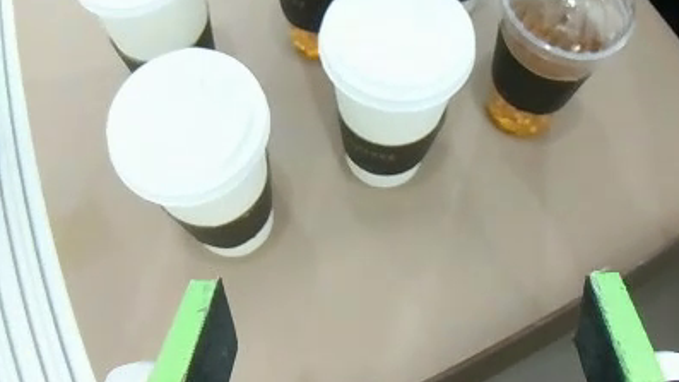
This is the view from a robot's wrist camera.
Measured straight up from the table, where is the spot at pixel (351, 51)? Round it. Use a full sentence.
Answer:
Measured up from the table, the spot at pixel (351, 51) is at 16 cm.
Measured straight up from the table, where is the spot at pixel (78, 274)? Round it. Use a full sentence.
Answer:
Relative to the table, the height of the spot at pixel (78, 274) is 0 cm.
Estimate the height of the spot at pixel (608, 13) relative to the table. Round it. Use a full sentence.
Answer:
Measured up from the table, the spot at pixel (608, 13) is at 17 cm.
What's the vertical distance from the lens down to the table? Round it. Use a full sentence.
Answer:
The lens's height over the table is 45 cm.
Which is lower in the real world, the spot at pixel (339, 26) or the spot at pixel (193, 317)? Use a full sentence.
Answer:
The one that's lower is the spot at pixel (339, 26).
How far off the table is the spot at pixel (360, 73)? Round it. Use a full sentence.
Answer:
The spot at pixel (360, 73) is 16 cm above the table.
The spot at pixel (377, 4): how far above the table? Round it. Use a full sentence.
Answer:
The spot at pixel (377, 4) is 17 cm above the table.
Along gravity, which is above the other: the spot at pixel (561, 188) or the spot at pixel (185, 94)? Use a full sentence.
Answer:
Of the spot at pixel (561, 188) and the spot at pixel (185, 94), the spot at pixel (185, 94) is higher.
